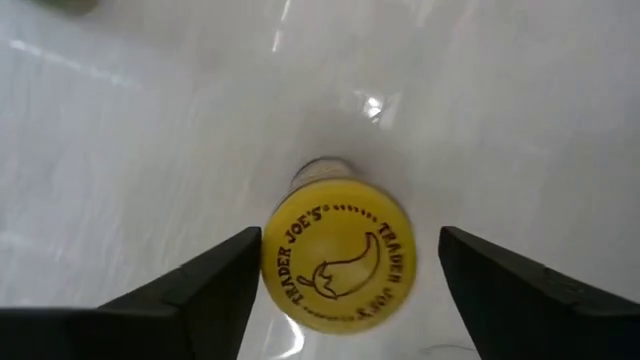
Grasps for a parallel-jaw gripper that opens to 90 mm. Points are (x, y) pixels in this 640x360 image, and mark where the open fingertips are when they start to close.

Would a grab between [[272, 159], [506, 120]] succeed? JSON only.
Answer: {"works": false, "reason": "slips"}

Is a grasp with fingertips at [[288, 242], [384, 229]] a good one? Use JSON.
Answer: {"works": false, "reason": "too_narrow"}

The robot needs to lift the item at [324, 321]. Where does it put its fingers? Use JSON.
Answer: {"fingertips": [[247, 247], [424, 217]]}

